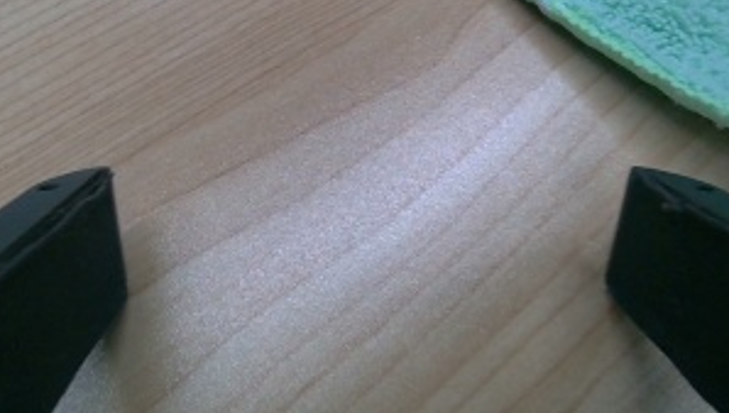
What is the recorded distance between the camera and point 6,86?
0.110 metres

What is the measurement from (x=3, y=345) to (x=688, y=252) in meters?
0.088

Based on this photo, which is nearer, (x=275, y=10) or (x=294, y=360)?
(x=294, y=360)

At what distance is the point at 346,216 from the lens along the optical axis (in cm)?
10.4

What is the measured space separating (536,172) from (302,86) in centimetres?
5.3

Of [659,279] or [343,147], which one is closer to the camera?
[659,279]

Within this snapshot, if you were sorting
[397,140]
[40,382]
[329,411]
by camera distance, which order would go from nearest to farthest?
[40,382]
[329,411]
[397,140]

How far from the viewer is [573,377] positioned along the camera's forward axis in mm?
96

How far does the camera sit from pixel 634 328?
10.0cm

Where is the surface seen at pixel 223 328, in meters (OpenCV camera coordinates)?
(-0.025, 0.022, 0.095)

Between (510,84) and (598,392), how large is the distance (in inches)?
2.53

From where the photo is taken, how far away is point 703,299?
7.4 centimetres

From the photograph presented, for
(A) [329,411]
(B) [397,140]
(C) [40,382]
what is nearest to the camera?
(C) [40,382]

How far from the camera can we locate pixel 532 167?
0.111 meters

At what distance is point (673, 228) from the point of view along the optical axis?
78mm

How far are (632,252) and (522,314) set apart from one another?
0.023m

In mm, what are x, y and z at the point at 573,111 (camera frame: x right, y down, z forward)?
(45, -21, 117)

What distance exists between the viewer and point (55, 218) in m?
0.069

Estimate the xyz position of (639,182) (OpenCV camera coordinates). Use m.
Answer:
(0.042, -0.004, 0.084)

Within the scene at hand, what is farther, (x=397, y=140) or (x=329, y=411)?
(x=397, y=140)

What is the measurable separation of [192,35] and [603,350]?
107 mm

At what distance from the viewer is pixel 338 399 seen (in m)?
0.092

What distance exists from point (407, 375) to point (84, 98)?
0.087 meters
